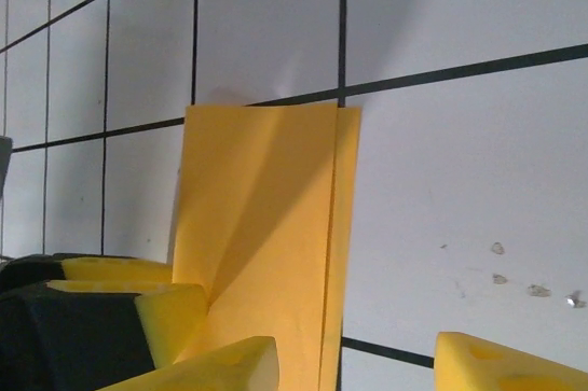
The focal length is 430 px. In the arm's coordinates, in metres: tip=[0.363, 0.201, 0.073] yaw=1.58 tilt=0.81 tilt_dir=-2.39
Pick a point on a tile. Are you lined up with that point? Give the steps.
Tile: at (437, 2)
Spot straight below the gripper: (459, 315)
Gap right in the picture ≈ -0.001 m
Gap up in the picture ≈ 0.108 m
Picture right, in the arm's axes = (cos(yaw), sin(yaw)) = (cos(1.58), sin(1.58)) = (-0.009, 1.000)
Picture up, in the arm's axes = (-sin(yaw), cos(yaw)) = (-1.000, -0.009)
Move = gap right * picture right + gap up * picture up = -0.001 * (-0.009, 1.000) + 0.108 * (-1.000, -0.009) = (-0.108, -0.002) m
New position = tip + move = (0.363, 0.201) + (-0.108, -0.002) = (0.255, 0.199) m
Distance to move = sqrt((-0.108)^2 + (-0.002)^2) = 0.108 m
Lined up (within 0.02 m)? 0.108 >= 0.02, so no
